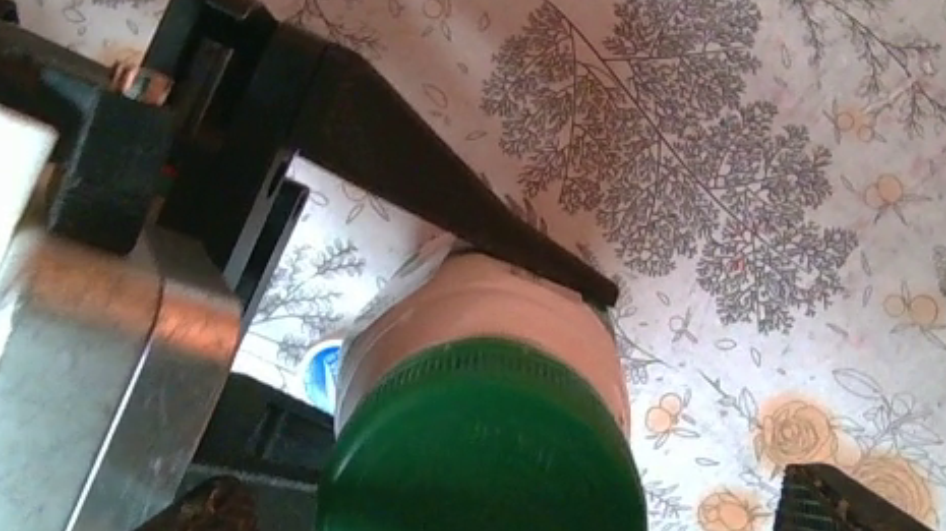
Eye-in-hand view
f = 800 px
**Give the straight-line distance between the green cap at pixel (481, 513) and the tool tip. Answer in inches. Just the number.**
0.2

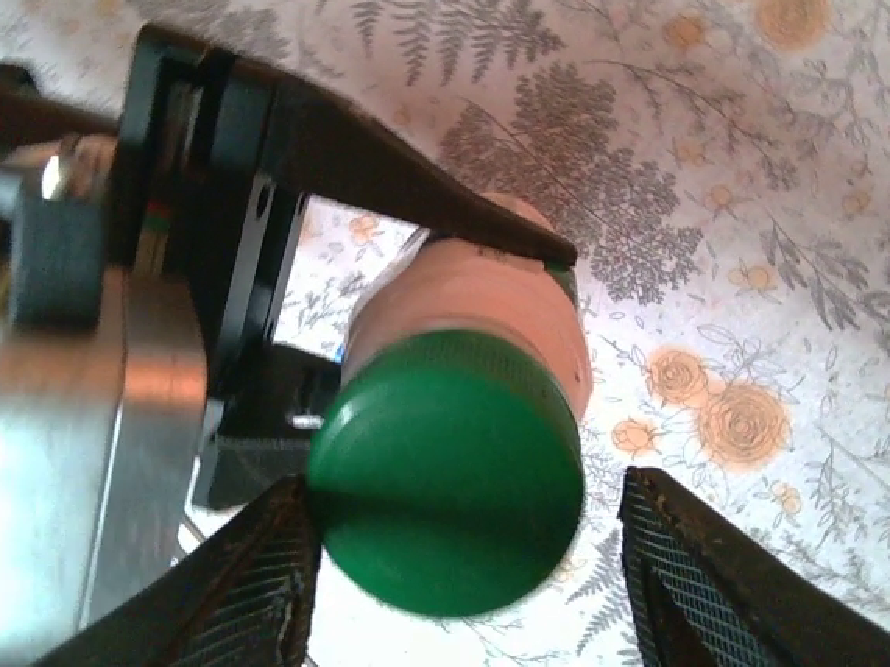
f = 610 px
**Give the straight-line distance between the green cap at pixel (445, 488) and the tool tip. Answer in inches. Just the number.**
0.7

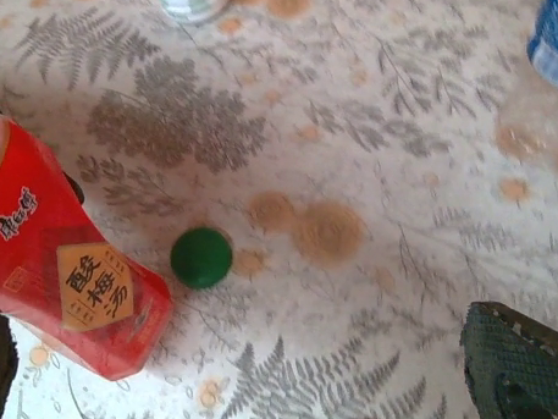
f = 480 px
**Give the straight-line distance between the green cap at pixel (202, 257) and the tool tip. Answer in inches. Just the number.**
8.6

